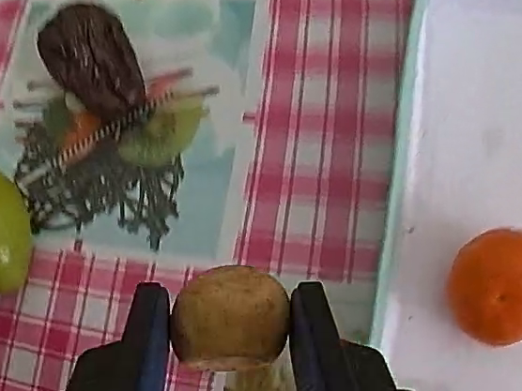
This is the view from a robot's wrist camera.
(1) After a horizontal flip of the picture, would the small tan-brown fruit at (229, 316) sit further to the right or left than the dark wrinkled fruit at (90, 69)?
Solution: Left
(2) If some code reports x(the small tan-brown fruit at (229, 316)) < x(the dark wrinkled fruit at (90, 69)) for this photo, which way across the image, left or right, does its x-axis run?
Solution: Left
